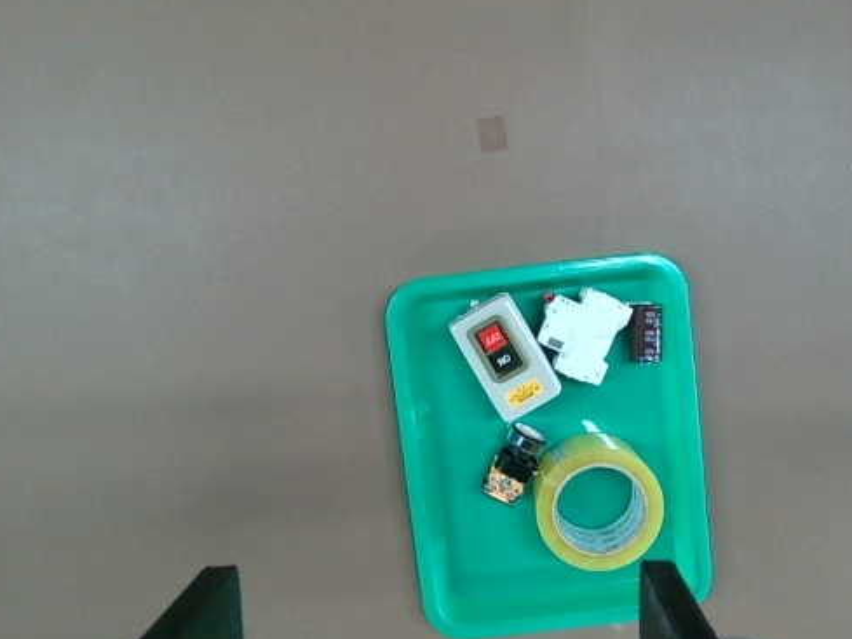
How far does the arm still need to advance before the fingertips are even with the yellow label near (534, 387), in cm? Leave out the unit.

40.5

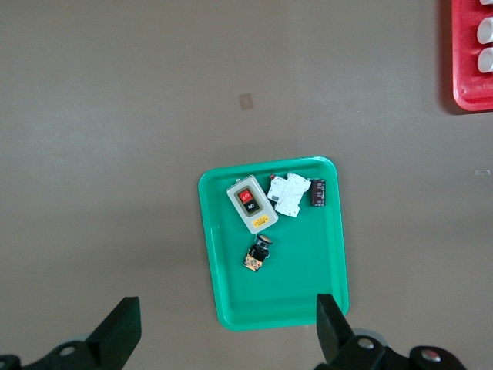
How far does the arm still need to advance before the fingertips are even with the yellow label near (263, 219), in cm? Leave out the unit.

38.4

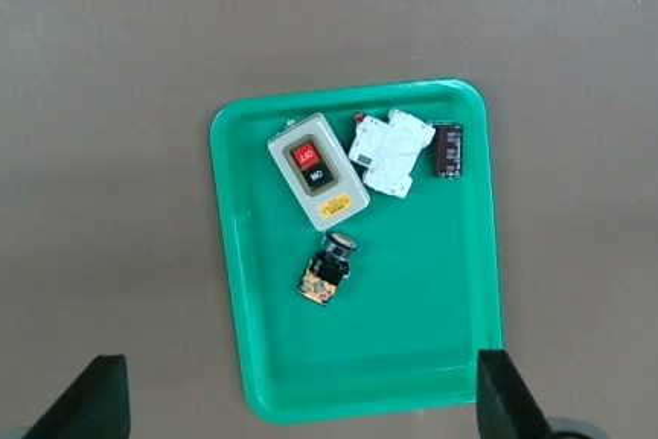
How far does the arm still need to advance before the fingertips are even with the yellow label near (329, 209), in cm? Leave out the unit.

38.0

